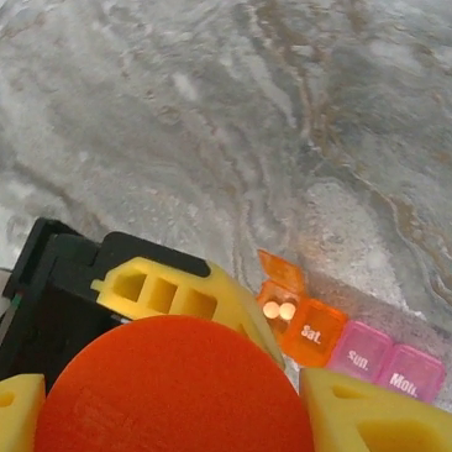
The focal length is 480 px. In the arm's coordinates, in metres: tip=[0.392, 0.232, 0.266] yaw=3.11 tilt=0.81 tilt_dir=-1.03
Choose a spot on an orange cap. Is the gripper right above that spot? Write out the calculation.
Orange cap: at (172, 415)
Where the gripper would land: (170, 398)
Offset right in the picture ≈ 0.006 m
Offset up in the picture ≈ -0.002 m
Picture right, in the arm's axes = (cos(yaw), sin(yaw)) = (cos(3.11), sin(3.11)) = (-1.000, 0.032)
Picture up, in the arm's axes = (-sin(yaw), cos(yaw)) = (-0.032, -1.000)
Move = offset right * picture right + offset up * picture up = 0.006 * (-1.000, 0.032) + (-0.002) * (-0.032, -1.000) = (-0.006, 0.002) m
Goal = tip + move = (0.392, 0.232) + (-0.006, 0.002) = (0.386, 0.234) m
Distance to move = sqrt((-0.006)^2 + 0.002^2) = 0.006 m
Lined up (within 0.02 m)? 0.006 < 0.02, so yes
